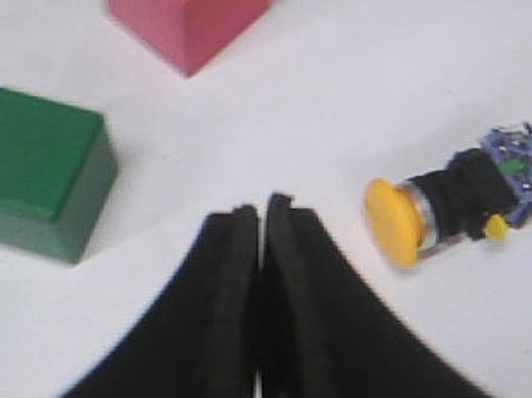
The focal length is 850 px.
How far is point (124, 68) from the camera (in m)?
0.406
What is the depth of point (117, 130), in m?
0.389
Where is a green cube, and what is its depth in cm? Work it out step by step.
Position in the image: (35, 169)
Endpoints: (10, 245), (52, 103)
Apparent size = √((52 − 10)² + (245 − 103)²) = 148 px
True size ≈ 6.1 cm
Depth = focal length × true size / apparent size = 850 × 6.1 / 148 = 35.0 cm
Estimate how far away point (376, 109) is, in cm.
39.6
